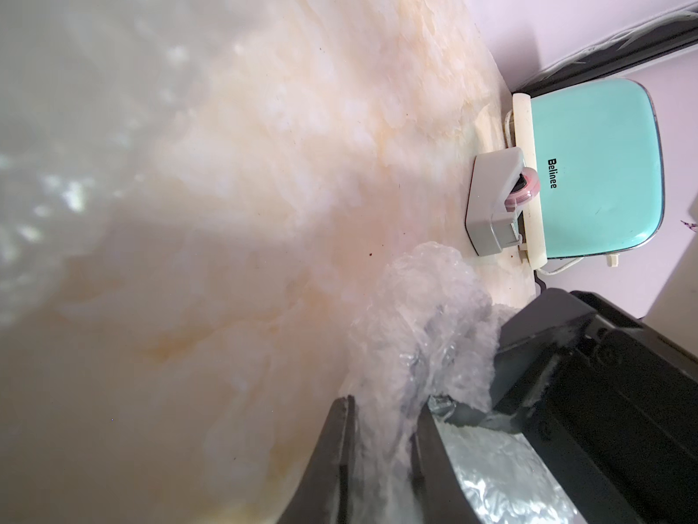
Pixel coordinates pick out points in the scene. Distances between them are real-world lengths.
Between the spot at pixel column 41, row 424 and the spot at pixel column 481, row 92, the distance is 0.487 m.
The spot at pixel column 31, row 46 and the spot at pixel column 603, row 416 sit about 0.206 m from each other.
Relative to the camera, the spot at pixel column 31, row 46 sits at a depth of 0.073 m.
From the lens, the spot at pixel column 51, row 184 is about 0.074 m away.
Comparing the spot at pixel column 481, row 92 with the spot at pixel column 266, row 367, the object at greater depth is the spot at pixel column 481, row 92.
As the crow flies, the spot at pixel column 522, row 185 to the spot at pixel column 266, row 367 is 0.306 m.
